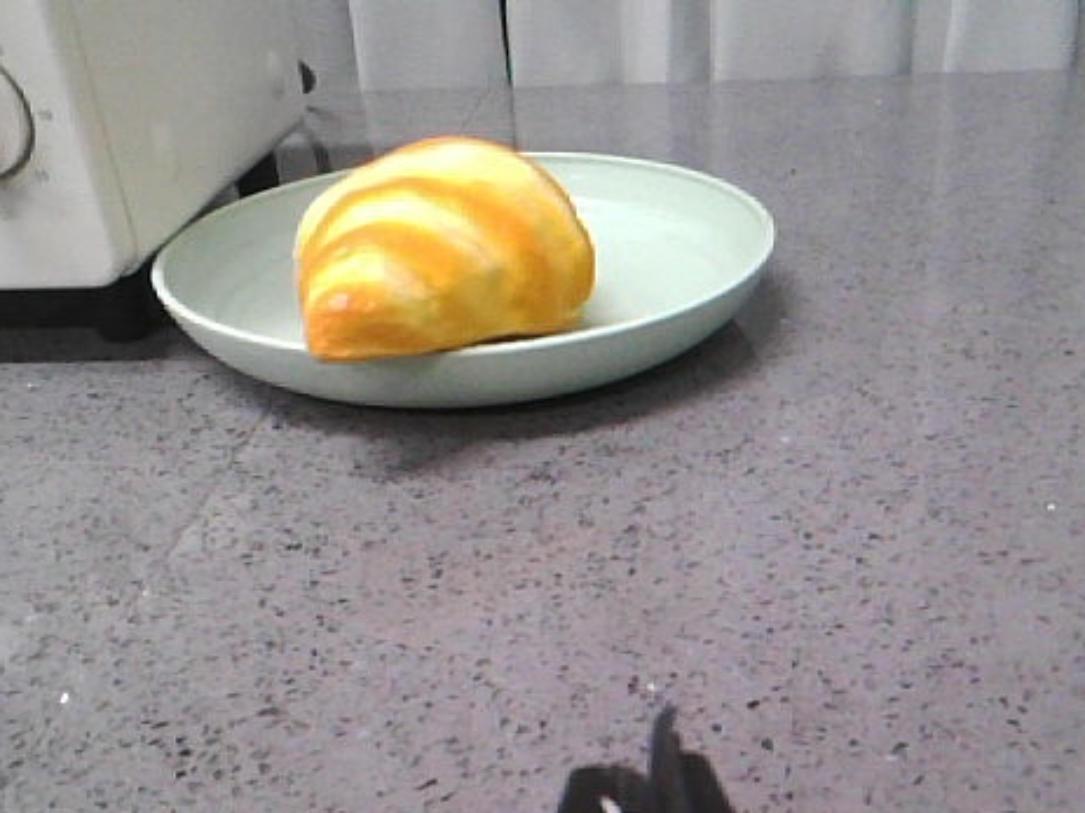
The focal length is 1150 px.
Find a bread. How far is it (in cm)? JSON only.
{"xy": [448, 244], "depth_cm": 28.4}
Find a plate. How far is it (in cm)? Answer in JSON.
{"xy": [683, 240], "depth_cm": 41.2}
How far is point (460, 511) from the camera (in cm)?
28.1
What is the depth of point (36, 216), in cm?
33.5
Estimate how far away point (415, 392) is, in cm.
30.2
